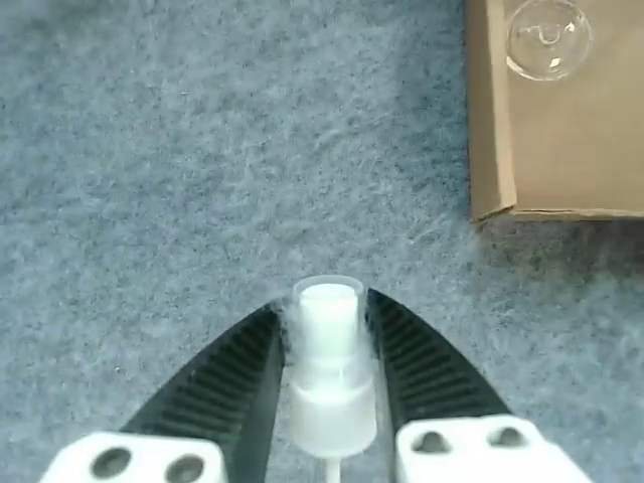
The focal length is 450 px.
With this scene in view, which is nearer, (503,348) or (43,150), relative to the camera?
(503,348)

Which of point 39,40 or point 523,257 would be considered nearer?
point 523,257

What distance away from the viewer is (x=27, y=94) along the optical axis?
0.703ft

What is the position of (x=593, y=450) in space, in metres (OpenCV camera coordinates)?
(0.110, 0.085, 0.183)

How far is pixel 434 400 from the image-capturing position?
0.290 ft

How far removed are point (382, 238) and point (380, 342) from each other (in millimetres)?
88

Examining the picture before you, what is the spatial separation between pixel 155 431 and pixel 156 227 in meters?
0.135

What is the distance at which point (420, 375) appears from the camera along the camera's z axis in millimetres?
97

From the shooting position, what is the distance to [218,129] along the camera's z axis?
206 millimetres

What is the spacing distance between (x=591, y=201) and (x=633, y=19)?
0.083m

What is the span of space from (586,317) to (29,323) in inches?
9.48

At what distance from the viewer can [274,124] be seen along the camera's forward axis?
20.4 centimetres

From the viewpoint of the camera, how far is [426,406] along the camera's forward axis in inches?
3.43

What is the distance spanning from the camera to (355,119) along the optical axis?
0.660 feet

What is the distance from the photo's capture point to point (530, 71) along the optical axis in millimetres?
196

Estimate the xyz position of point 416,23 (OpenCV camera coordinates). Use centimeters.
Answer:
(4.2, -9.6, 20.3)

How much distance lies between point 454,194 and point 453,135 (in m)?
0.026

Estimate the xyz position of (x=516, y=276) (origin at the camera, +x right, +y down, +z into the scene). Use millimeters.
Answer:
(82, 16, 191)

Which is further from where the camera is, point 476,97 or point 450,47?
point 450,47

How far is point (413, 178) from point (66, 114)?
16.2 centimetres

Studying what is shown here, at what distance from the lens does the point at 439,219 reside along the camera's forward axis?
195 mm
